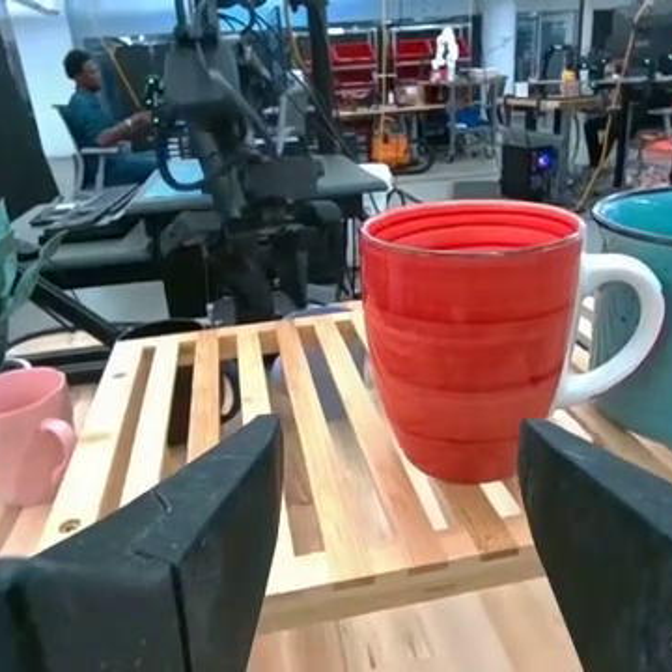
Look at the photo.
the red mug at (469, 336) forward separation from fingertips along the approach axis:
113 mm
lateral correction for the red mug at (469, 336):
right
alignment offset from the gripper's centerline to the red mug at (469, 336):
32 mm right, 20 mm down
